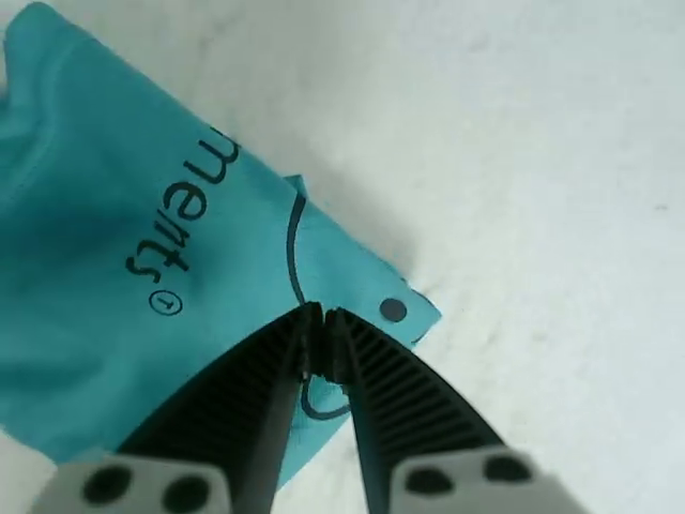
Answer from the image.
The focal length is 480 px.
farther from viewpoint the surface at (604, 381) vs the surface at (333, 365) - The surface at (604, 381)
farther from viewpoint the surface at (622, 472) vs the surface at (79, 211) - The surface at (622, 472)
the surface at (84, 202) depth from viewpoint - 173 mm
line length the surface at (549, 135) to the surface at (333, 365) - 139 mm
